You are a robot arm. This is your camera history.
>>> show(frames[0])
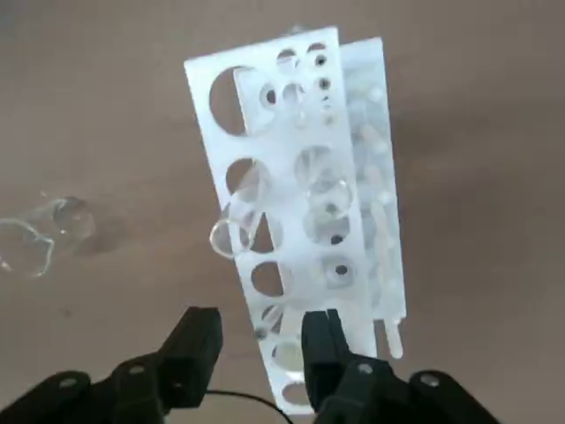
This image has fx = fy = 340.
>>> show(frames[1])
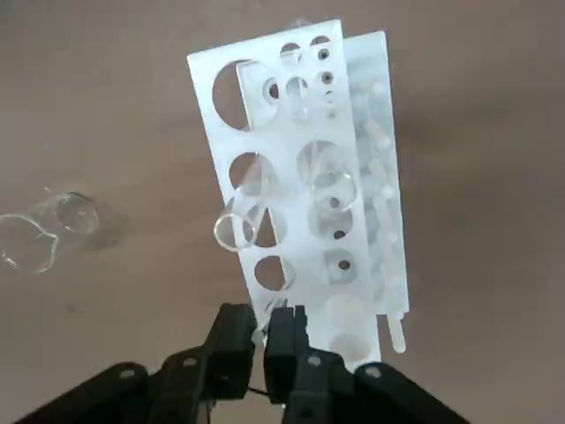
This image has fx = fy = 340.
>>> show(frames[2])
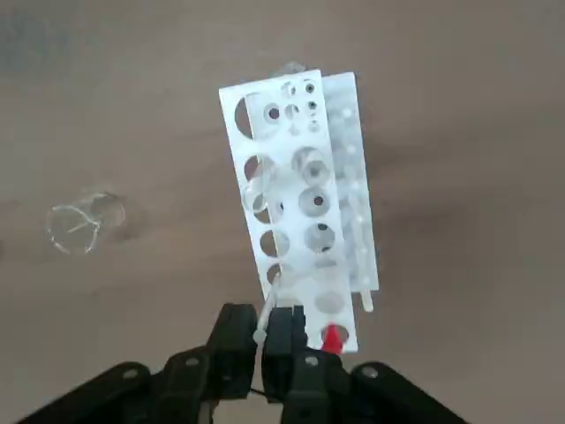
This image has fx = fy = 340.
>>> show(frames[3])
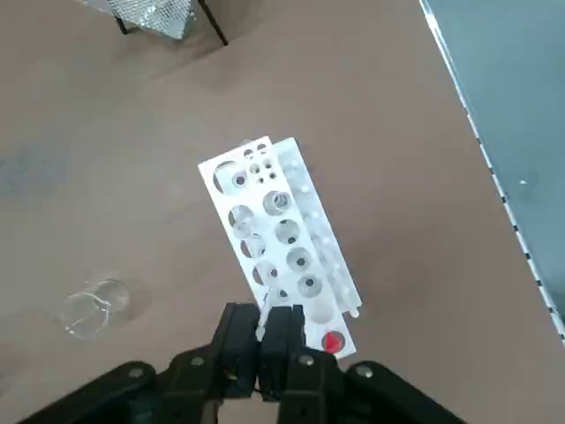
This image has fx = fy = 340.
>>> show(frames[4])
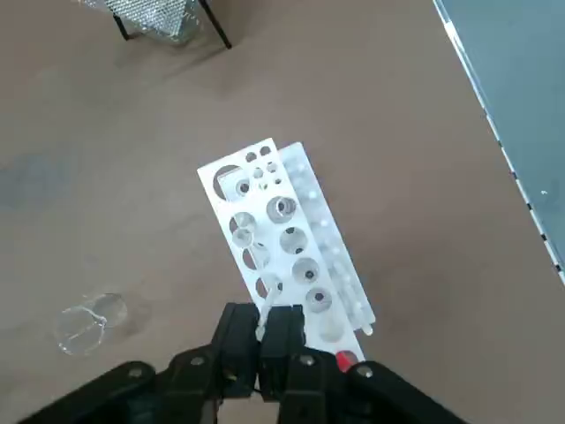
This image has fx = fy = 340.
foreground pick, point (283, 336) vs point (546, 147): point (283, 336)
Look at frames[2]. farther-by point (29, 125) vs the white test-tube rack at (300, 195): 10.4 centimeters
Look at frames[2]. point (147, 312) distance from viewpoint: 41.1 centimeters
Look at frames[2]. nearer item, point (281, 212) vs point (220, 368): point (220, 368)
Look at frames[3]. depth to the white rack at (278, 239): 31.5 centimeters
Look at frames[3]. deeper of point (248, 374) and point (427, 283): point (427, 283)
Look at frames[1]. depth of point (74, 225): 31.1 centimeters
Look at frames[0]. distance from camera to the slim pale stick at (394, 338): 23.9 centimeters
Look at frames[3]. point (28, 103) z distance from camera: 38.8 centimeters
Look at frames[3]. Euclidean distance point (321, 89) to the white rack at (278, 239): 19.5 centimeters
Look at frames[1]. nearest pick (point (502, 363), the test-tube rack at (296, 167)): the test-tube rack at (296, 167)
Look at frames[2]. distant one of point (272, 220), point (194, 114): point (194, 114)
